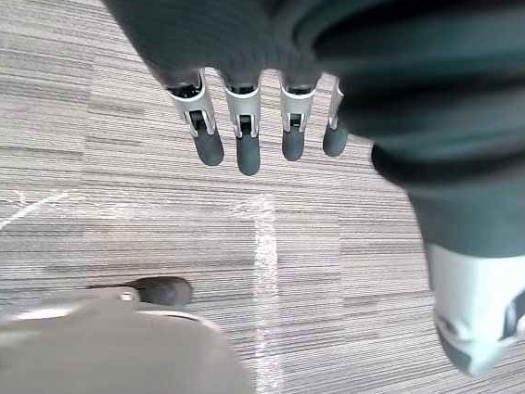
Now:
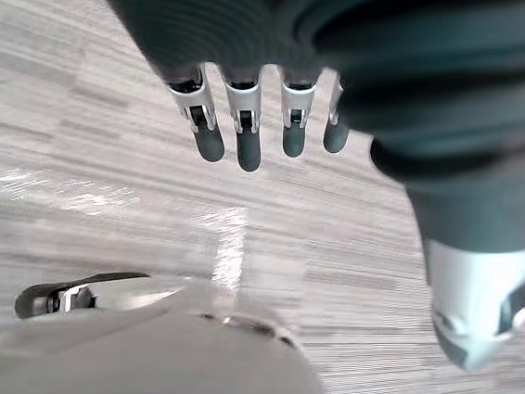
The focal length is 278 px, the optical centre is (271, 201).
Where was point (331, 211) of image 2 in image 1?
[357, 182]
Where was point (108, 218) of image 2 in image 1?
[147, 222]
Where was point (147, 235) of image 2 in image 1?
[184, 233]
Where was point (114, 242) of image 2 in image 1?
[156, 244]
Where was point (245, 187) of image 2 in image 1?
[268, 172]
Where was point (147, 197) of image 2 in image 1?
[178, 197]
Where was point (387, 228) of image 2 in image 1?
hidden
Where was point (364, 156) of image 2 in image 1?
hidden
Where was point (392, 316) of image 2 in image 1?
hidden
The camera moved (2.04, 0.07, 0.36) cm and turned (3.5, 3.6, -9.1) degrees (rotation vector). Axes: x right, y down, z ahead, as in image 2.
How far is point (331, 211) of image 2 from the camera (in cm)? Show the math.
In image 1: (357, 182)
Lens distortion: small
With the camera's turn undone = (357, 182) rotated by (-3.5, -3.6, 9.1) degrees = (339, 211)
Shift in x = 339 - 331 = 8 px, too small to triangulate
Depth by eye ≈ 71.6 cm
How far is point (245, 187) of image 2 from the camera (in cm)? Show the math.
In image 1: (268, 172)
Lens distortion: small
With the camera's turn undone = (268, 172) rotated by (-3.5, -3.6, 9.1) degrees = (254, 187)
Shift in x = 254 - 245 = 9 px, too small to triangulate
Depth by eye ≈ 61.4 cm
